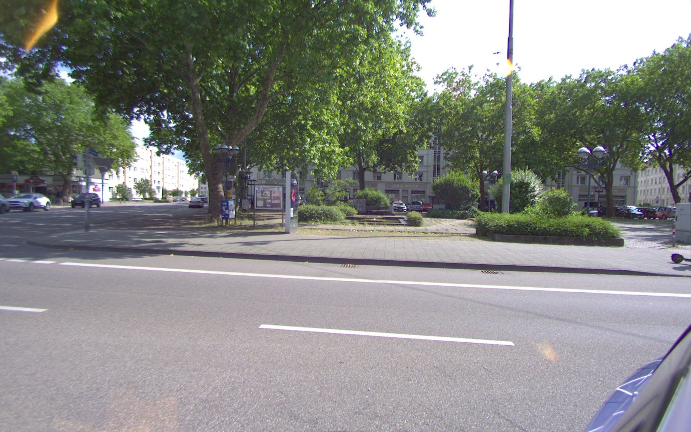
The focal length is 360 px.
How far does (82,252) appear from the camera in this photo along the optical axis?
994 centimetres

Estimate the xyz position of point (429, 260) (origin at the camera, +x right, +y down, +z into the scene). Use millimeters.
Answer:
(2301, 1205, 9281)

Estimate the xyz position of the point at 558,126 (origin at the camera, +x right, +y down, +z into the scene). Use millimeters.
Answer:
(24135, -9135, 39633)

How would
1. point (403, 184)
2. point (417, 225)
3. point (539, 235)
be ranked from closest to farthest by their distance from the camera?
point (539, 235), point (417, 225), point (403, 184)

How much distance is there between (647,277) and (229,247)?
1052 centimetres

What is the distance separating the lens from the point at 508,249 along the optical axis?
1110cm

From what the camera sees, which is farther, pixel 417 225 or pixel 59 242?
pixel 417 225

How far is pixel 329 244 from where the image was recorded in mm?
11551

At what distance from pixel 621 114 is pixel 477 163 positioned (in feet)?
49.1

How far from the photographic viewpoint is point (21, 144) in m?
44.0

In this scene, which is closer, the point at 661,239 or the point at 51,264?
the point at 51,264

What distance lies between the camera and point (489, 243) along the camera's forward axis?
12.2 m

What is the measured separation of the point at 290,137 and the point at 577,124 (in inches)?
1574

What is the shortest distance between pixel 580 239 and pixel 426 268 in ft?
26.6

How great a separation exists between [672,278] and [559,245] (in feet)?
13.7

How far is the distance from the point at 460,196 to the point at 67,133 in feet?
195

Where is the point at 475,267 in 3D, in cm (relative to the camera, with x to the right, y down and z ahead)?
(342, 137, 909)

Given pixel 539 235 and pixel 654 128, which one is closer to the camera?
pixel 539 235

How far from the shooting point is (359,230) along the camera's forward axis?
55.5 feet

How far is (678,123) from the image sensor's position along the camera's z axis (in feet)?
112

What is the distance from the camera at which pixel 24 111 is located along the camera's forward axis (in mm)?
49003

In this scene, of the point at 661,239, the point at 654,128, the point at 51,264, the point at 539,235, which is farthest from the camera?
the point at 654,128

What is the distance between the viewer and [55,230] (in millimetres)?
15419
